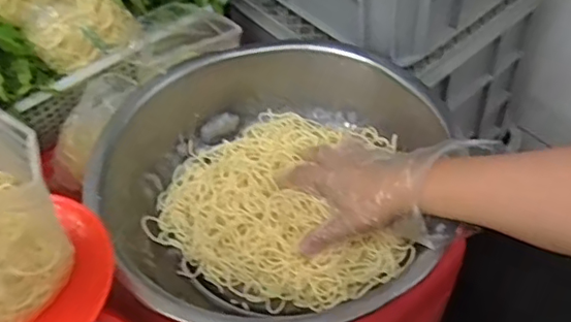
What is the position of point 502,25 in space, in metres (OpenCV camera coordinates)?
(0.300, -0.188, 0.798)

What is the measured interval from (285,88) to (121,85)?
19.4 centimetres

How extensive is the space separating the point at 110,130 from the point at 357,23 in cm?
30.9

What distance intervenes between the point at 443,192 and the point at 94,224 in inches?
11.35

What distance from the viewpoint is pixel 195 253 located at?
2.047 ft

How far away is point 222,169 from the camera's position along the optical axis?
2.241ft

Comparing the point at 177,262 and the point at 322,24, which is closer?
the point at 177,262

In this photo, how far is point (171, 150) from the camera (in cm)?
69.8

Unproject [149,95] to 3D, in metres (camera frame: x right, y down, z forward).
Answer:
(-0.152, -0.074, 0.669)

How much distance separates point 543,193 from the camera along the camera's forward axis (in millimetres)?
416

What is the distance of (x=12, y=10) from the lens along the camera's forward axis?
67.3 cm

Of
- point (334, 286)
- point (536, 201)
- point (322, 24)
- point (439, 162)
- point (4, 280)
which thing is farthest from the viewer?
point (322, 24)

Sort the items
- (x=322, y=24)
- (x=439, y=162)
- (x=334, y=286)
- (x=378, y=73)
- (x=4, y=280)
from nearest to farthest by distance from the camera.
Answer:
(x=4, y=280) → (x=439, y=162) → (x=334, y=286) → (x=378, y=73) → (x=322, y=24)

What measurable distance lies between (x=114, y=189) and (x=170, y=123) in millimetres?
125

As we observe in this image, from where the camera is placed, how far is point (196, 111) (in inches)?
28.54

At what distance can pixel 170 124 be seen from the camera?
69.7cm

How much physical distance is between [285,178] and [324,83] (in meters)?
0.147

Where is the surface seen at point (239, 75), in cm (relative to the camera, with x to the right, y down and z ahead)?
(-5.7, -10.4, 72.4)

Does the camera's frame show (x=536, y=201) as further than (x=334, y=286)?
No

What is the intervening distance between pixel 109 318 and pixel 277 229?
180 mm

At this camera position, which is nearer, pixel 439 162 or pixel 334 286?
pixel 439 162

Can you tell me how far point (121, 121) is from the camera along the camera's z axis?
0.639 metres

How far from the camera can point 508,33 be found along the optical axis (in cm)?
81.2
